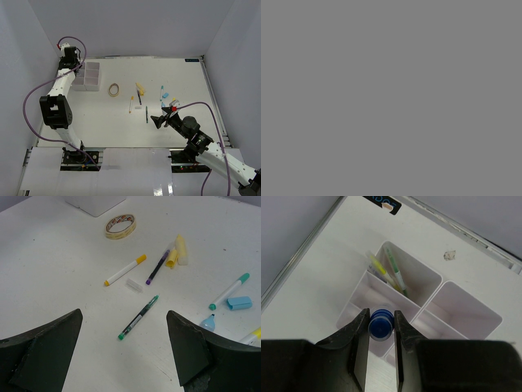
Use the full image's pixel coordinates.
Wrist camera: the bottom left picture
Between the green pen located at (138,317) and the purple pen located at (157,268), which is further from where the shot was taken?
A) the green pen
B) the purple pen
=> B) the purple pen
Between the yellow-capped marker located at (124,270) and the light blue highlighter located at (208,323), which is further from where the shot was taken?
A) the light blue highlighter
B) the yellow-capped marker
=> B) the yellow-capped marker
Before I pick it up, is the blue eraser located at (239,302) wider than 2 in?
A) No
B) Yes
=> A) No
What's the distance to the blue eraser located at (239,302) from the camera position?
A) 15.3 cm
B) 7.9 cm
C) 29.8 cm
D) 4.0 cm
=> C) 29.8 cm
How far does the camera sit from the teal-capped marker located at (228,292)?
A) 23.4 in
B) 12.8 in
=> B) 12.8 in
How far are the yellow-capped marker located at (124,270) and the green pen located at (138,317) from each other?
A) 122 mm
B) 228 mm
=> A) 122 mm
